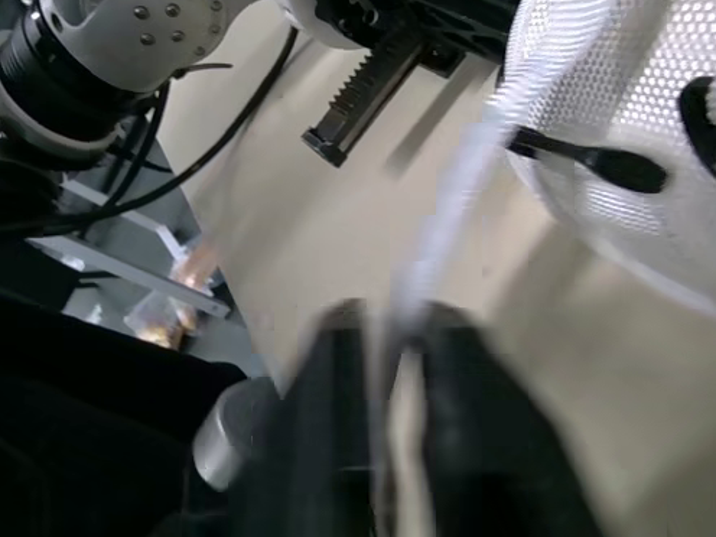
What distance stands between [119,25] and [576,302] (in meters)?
0.171

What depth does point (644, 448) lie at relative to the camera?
11.2 cm

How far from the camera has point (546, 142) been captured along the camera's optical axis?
99 mm

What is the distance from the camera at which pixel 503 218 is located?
0.159 metres

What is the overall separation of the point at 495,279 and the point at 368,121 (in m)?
0.059

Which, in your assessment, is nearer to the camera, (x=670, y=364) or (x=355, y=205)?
(x=670, y=364)

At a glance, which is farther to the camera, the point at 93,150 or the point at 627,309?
the point at 93,150

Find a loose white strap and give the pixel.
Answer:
[453, 212]

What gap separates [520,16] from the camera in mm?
103

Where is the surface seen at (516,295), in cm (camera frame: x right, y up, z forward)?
(4.1, -0.7, 14.7)

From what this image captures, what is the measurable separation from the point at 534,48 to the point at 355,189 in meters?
0.120

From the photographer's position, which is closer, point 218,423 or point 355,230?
point 355,230

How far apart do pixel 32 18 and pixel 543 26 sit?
195 mm

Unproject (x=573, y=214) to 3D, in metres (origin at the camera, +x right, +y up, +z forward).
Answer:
(0.042, 0.010, 0.111)

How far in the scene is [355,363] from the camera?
0.078 m

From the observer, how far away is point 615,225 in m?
0.101

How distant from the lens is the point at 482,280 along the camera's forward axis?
0.156m

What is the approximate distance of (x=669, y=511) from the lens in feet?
0.343
